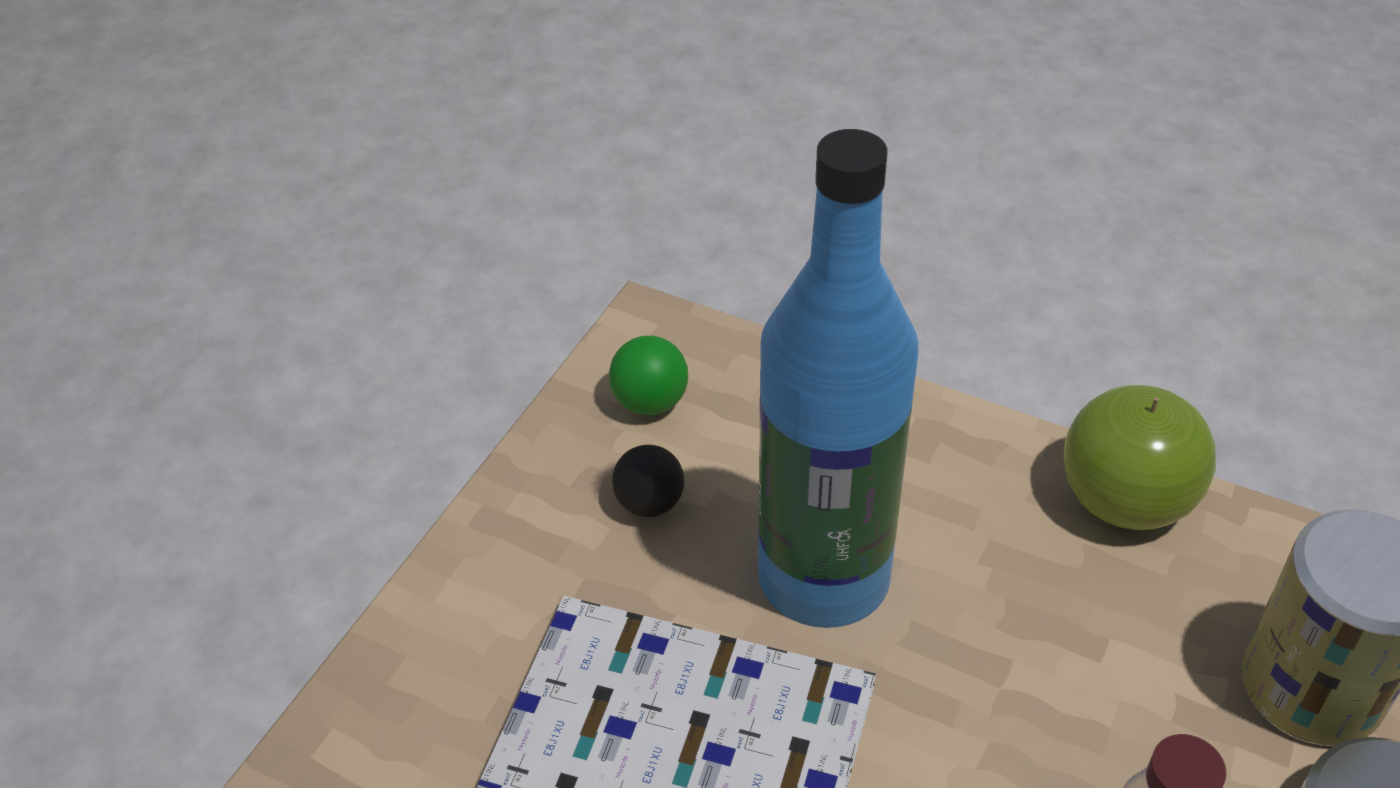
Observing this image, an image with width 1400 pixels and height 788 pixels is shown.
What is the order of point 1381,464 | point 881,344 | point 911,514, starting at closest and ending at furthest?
point 881,344 < point 911,514 < point 1381,464

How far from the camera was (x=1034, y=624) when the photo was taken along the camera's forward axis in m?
0.809

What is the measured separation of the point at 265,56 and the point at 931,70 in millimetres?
1190

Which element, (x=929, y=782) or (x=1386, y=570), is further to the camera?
(x=929, y=782)

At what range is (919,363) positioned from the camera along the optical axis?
2.053m

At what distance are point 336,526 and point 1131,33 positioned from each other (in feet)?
5.431

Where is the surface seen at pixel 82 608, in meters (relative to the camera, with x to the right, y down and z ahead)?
(-0.763, 0.265, 1.797)

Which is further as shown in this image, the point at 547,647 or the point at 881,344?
the point at 547,647

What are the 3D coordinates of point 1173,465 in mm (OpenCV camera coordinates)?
(260, 39, 799)

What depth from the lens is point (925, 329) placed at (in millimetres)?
2099

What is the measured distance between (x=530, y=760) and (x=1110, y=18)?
7.362 feet

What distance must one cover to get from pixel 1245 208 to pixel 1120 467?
162.3 centimetres

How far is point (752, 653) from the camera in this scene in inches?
30.96

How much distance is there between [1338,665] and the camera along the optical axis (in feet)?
2.300

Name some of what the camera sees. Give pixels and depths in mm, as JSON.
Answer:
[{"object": "ball", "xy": [648, 375], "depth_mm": 888}, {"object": "can", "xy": [1331, 631], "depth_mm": 690}]

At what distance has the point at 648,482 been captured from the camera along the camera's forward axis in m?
0.837

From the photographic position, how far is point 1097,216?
2262mm

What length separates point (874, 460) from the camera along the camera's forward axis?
2.336 feet
